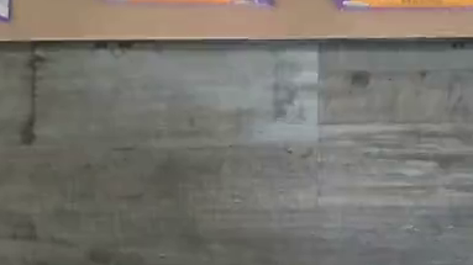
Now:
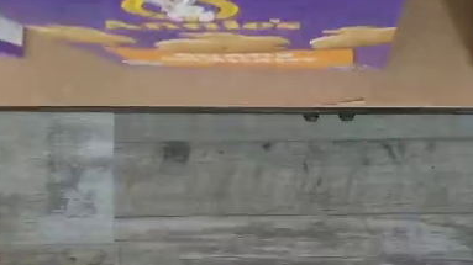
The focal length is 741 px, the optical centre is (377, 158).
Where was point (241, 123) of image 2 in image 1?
[405, 58]
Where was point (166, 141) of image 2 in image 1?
[353, 71]
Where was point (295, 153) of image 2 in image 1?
[443, 78]
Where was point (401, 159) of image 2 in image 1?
out of view
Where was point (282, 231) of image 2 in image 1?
[433, 133]
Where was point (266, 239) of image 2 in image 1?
[422, 139]
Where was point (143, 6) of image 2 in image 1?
out of view
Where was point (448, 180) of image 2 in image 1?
out of view
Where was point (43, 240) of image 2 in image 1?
[271, 139]
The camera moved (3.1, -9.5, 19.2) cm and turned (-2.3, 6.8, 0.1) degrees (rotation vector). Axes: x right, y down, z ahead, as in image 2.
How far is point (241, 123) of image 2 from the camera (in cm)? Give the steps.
Match in image 1: (405, 58)
Lens distortion: small
Without the rotation = (405, 58) rotated by (2.3, -6.8, -0.1) degrees = (317, 27)
Parallax in y = 27 − 123 = -96 px
Pixels from centre = 27 − 158 = -131 px
Depth = (focal length × move down − pixels from centre × move ahead) ÷ parallax = (741 × (-9.5) − (-131) × 19.2) ÷ (-96) = (-7039.5 − (-2515.2)) ÷ (-96) = -4524.3 ÷ (-96) = 47.1 cm
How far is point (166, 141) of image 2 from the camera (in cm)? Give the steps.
Match in image 1: (353, 71)
Lens distortion: small
Without the rotation = (353, 71) rotated by (2.3, -6.8, -0.1) degrees = (264, 40)
Parallax in y = 40 − 141 = -101 px
Pixels from centre = 40 − 158 = -118 px
Depth = (focal length × move down − pixels from centre × move ahead) ÷ parallax = (741 × (-9.5) − (-118) × 19.2) ÷ (-101) = (-7039.5 − (-2265.6)) ÷ (-101) = -4773.9 ÷ (-101) = 47.3 cm
